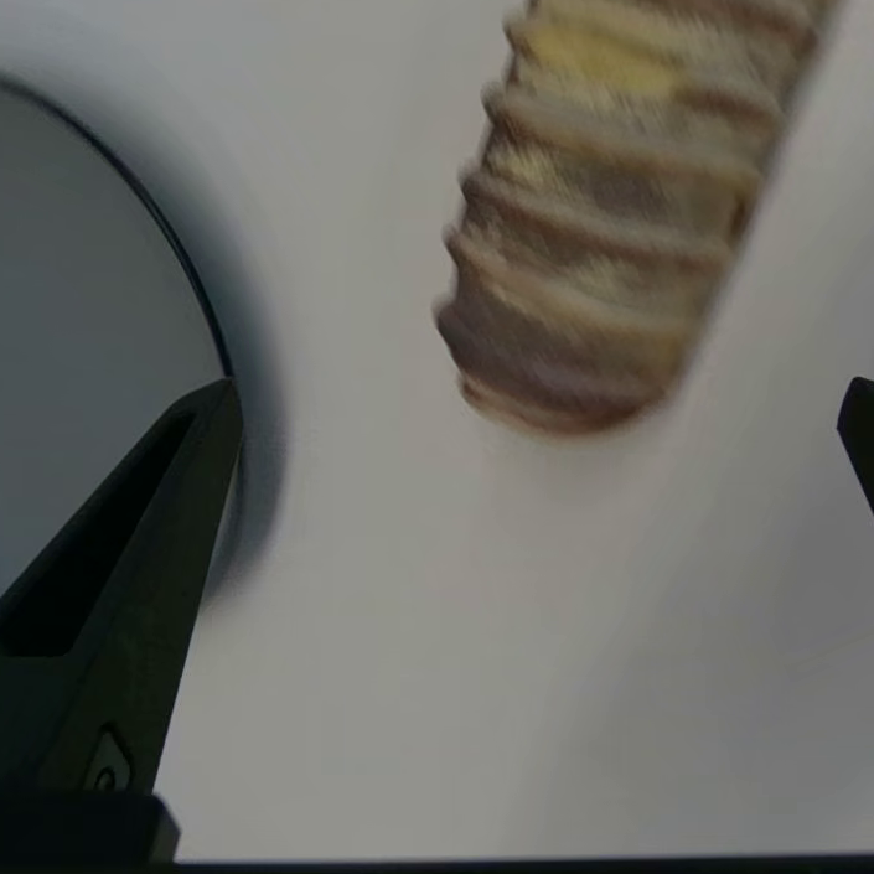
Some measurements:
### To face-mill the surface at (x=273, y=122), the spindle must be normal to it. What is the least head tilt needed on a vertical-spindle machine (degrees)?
0°

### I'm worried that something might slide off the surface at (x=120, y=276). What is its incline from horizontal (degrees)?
9°

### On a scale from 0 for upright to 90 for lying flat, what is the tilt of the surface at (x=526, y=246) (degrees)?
75°

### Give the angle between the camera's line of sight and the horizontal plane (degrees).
57°

